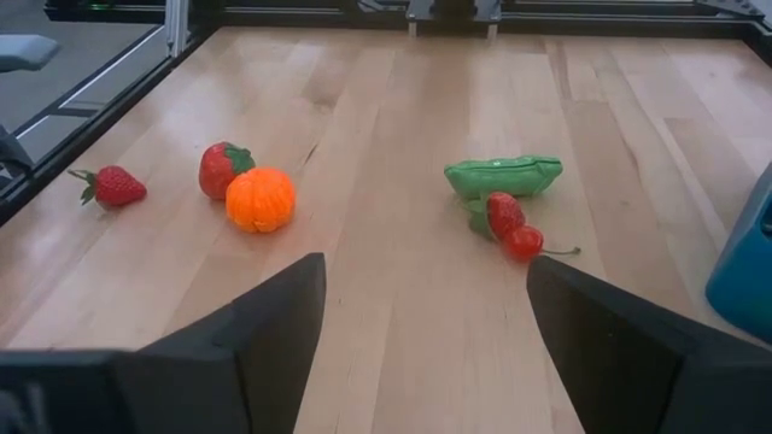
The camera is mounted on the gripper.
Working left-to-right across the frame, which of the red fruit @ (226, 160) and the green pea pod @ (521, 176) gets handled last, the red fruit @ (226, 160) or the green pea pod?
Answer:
the green pea pod
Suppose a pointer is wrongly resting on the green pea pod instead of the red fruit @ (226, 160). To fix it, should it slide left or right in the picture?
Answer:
left
